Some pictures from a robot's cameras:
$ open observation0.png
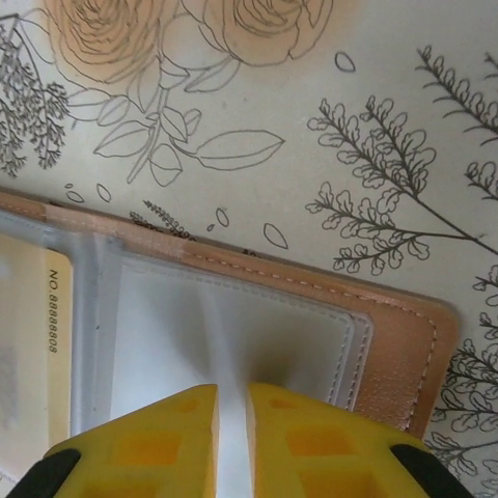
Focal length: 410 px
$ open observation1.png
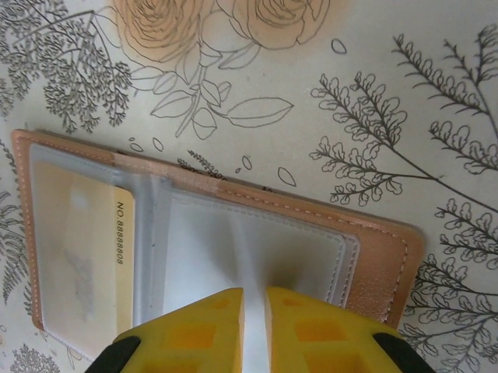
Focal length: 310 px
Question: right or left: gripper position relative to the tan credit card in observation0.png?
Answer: Right

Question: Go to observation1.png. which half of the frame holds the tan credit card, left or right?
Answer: Left

